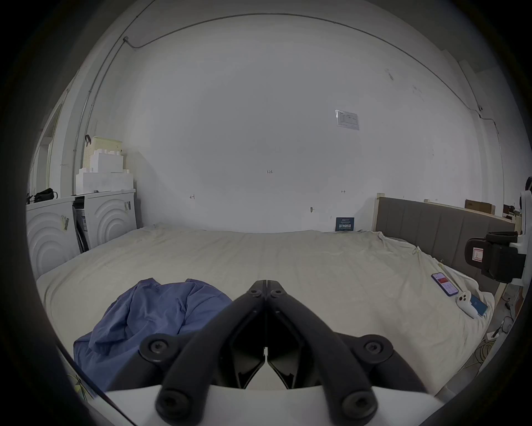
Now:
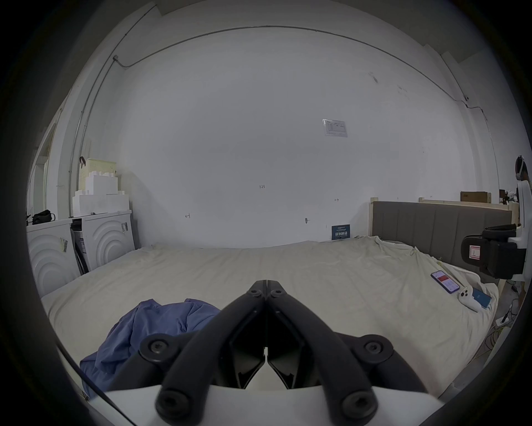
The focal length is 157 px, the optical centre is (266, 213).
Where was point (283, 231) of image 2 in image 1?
[288, 218]
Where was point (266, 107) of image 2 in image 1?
[279, 93]
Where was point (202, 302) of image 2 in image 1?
[203, 283]
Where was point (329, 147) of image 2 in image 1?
[340, 138]
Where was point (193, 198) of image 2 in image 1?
[198, 179]
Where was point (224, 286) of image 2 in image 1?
[226, 268]
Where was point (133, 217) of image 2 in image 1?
[137, 196]
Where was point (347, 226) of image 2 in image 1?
[352, 219]
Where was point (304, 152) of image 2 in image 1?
[315, 141]
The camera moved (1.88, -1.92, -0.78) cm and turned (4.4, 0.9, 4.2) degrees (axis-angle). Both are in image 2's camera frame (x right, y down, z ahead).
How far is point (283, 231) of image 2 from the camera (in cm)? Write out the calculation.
In image 1: (288, 218)
Lens distortion: small
Corrected for the turn = (288, 218) rotated by (-4.4, -0.9, -4.2) degrees = (286, 229)
Disparity in x = 286 - 283 = 3 px, too small to triangulate
Depth ≈ 122.8 cm
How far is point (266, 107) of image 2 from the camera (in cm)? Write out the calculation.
In image 1: (279, 93)
Lens distortion: too large to triangulate
Depth ≈ 114.0 cm
